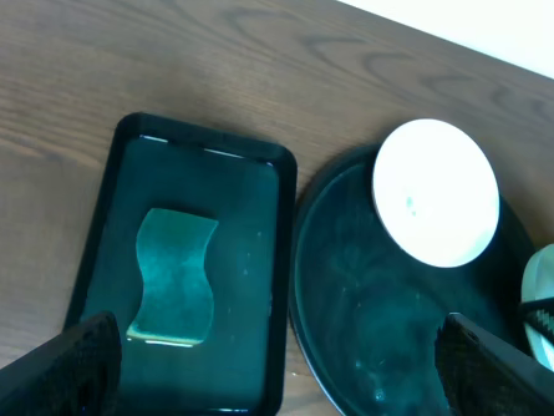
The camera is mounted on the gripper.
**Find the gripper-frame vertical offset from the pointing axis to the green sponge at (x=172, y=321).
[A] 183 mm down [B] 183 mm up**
[A] 183 mm down

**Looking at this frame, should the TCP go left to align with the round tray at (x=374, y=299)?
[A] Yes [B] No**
[B] No

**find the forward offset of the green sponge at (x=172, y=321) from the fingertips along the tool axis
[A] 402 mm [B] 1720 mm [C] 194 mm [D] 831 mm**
[C] 194 mm

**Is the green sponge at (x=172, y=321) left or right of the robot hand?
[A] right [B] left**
[B] left

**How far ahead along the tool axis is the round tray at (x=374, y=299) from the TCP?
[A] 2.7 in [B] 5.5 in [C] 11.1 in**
[C] 11.1 in

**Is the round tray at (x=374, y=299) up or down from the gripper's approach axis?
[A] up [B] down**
[B] down

